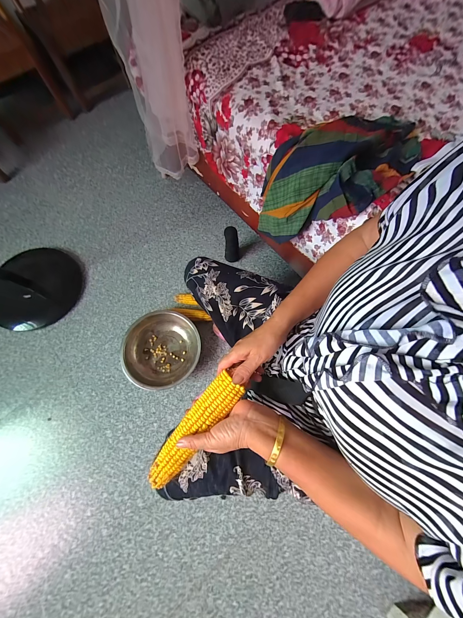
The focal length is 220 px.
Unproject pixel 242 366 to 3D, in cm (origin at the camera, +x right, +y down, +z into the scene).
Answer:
(1.7, 8.7, 33.7)

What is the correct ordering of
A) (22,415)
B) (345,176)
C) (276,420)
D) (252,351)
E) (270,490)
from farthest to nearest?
1. (22,415)
2. (345,176)
3. (270,490)
4. (252,351)
5. (276,420)

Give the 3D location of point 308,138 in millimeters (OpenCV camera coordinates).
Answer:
(176, -392, 514)

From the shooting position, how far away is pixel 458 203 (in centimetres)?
17.5

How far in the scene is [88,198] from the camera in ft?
3.71

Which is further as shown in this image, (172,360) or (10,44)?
(10,44)

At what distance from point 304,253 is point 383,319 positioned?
0.58 metres

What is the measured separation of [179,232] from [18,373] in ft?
2.82

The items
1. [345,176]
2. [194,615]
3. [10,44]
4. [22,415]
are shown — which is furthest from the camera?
[10,44]

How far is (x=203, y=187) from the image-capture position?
116.1 cm

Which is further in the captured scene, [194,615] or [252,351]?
[194,615]

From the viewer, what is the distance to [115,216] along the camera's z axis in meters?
1.11

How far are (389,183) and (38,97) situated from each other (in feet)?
5.76

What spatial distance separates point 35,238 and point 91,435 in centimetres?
91.8

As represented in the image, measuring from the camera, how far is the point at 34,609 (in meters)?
0.66

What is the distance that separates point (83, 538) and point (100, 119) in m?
1.92

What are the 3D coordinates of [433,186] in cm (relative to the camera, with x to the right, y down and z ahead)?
(17.9, -10.9, 19.7)

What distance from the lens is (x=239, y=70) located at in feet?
2.06

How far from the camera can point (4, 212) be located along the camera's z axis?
3.615ft

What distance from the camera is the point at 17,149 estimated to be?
1.23 m

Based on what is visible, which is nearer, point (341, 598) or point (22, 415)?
point (341, 598)

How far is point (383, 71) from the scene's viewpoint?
0.66 m

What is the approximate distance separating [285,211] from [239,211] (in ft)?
1.07
